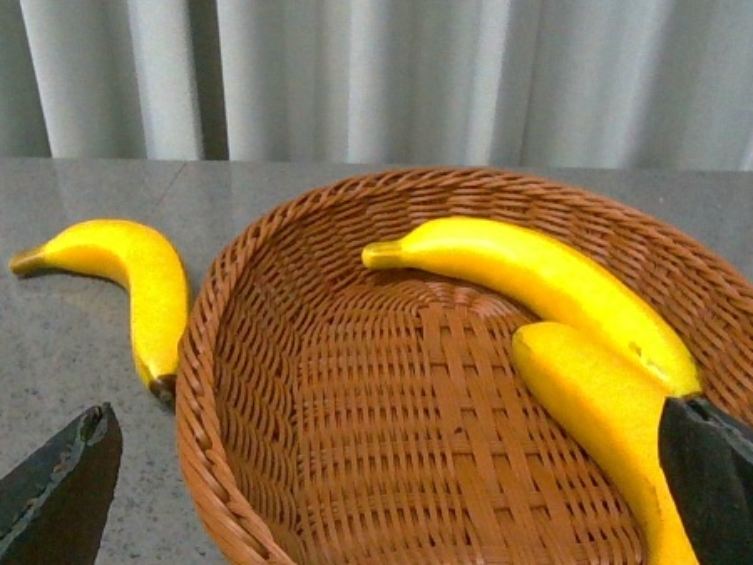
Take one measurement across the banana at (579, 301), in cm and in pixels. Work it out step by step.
Actual span ≈ 16.0 cm
Edges: (412, 232), (684, 345)
Apparent span = sqrt((684 - 412)^2 + (345 - 232)^2) = 295 px
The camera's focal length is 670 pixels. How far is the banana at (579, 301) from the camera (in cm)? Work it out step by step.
Distance = focal length * actual span / apparent span = 670 * 16.0 / 295 = 36.3 cm
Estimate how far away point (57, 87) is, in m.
0.62
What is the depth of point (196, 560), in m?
0.26
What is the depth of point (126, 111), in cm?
67.0
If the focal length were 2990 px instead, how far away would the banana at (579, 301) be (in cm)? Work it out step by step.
Distance = focal length * actual span / apparent span = 2990 * 16.0 / 295 = 162.2 cm
